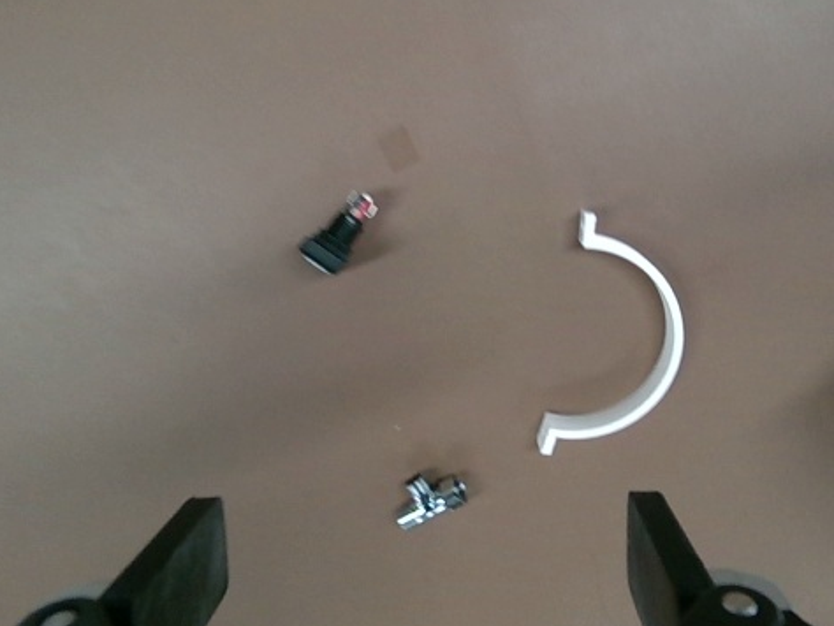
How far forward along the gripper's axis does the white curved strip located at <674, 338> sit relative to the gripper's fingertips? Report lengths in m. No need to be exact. ~0.35 m
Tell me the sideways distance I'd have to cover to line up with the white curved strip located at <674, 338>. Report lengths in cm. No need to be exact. 16 cm right
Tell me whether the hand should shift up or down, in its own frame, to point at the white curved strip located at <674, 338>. down
